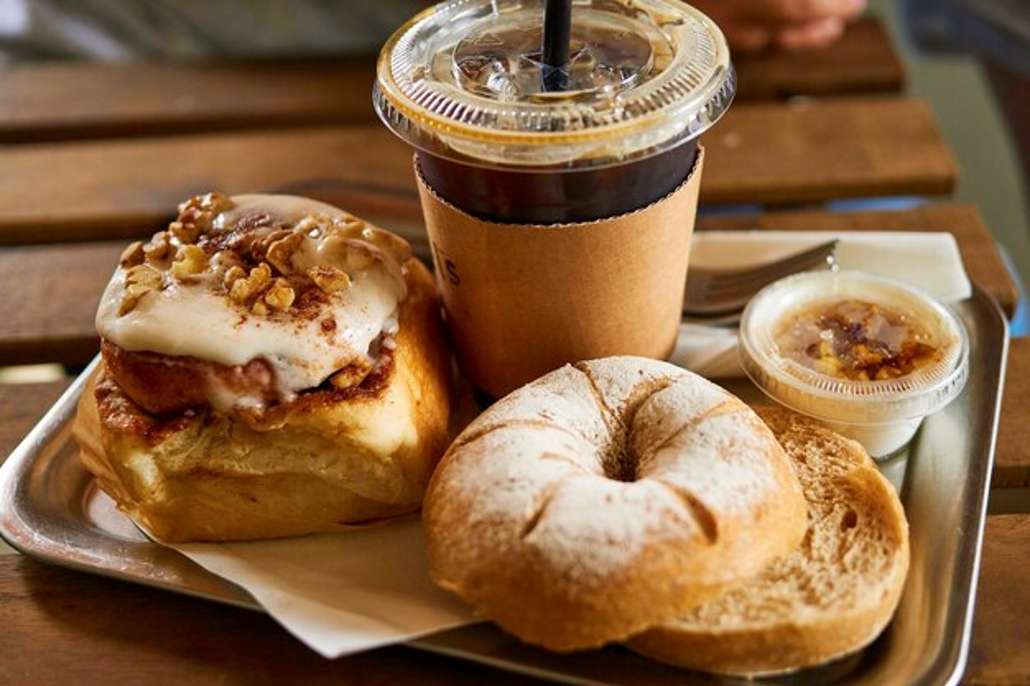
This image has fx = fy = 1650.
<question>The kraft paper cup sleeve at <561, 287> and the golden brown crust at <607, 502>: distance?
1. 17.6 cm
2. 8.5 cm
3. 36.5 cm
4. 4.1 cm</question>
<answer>2</answer>
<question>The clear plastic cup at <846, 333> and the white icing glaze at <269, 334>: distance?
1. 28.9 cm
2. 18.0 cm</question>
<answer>2</answer>
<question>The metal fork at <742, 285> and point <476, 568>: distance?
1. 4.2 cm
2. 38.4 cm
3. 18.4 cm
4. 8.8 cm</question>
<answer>3</answer>
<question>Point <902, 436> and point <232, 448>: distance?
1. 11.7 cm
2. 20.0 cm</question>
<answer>2</answer>
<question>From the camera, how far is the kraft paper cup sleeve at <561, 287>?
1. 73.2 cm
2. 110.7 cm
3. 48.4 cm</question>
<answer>3</answer>
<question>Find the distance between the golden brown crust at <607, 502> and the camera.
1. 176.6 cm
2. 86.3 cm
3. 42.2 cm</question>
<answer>3</answer>
